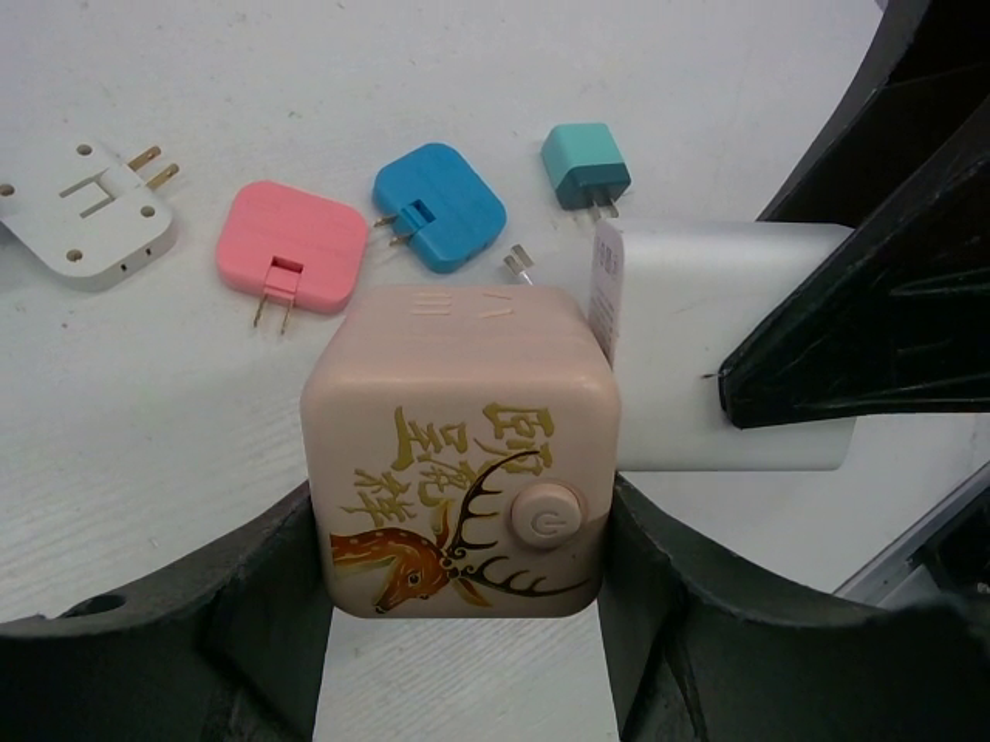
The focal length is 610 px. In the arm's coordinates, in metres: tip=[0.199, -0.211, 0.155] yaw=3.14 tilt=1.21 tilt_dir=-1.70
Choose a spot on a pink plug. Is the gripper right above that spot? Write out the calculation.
Pink plug: pixel (290, 246)
Spot straight below the gripper: (471, 475)
Gap right in the image ≈ -0.057 m
Gap up in the image ≈ 0.129 m
Image right, in the arm's axes = (cos(yaw), sin(yaw)) = (cos(3.14), sin(3.14)) = (-1.000, 0.002)
Image up, in the arm's axes = (-sin(yaw), cos(yaw)) = (-0.002, -1.000)
Move = gap right × image right + gap up × image up = -0.057 × (-1.000, 0.002) + 0.129 × (-0.002, -1.000) = (0.057, -0.129) m
Goal = tip + move = (0.199, -0.211) + (0.057, -0.129) = (0.256, -0.340) m
Distance to move = √(0.057² + (-0.129)²) = 0.141 m
Lined up (within 0.02 m)? 0.141 ≥ 0.02, so no
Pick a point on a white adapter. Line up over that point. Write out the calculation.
White adapter: pixel (78, 204)
Spot straight below the gripper: (471, 475)
Gap right in the image ≈ -0.146 m
Gap up in the image ≈ 0.133 m
Image right, in the arm's axes = (cos(yaw), sin(yaw)) = (cos(3.14), sin(3.14)) = (-1.000, 0.002)
Image up, in the arm's axes = (-sin(yaw), cos(yaw)) = (-0.002, -1.000)
Move = gap right × image right + gap up × image up = -0.146 × (-1.000, 0.002) + 0.133 × (-0.002, -1.000) = (0.146, -0.133) m
Goal = tip + move = (0.199, -0.211) + (0.146, -0.133) = (0.345, -0.344) m
Distance to move = √(0.146² + (-0.133)²) = 0.197 m
Lined up already (within 0.02 m)? 0.197 ≥ 0.02, so no
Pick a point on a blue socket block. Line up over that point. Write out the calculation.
Blue socket block: pixel (441, 207)
Spot straight below the gripper: (471, 475)
Gap right in the image ≈ 0.016 m (measured in the arm's xy plane; from this camera angle, the point appears left of the landing spot)
Gap up in the image ≈ 0.167 m
Image right, in the arm's axes = (cos(yaw), sin(yaw)) = (cos(3.14), sin(3.14)) = (-1.000, 0.002)
Image up, in the arm's axes = (-sin(yaw), cos(yaw)) = (-0.002, -1.000)
Move = gap right × image right + gap up × image up = 0.016 × (-1.000, 0.002) + 0.167 × (-0.002, -1.000) = (-0.016, -0.167) m
Goal = tip + move = (0.199, -0.211) + (-0.016, -0.167) = (0.183, -0.378) m
Distance to move = √((-0.016)² + (-0.167)²) = 0.168 m
Lined up already (within 0.02 m)? 0.168 ≥ 0.02, so no
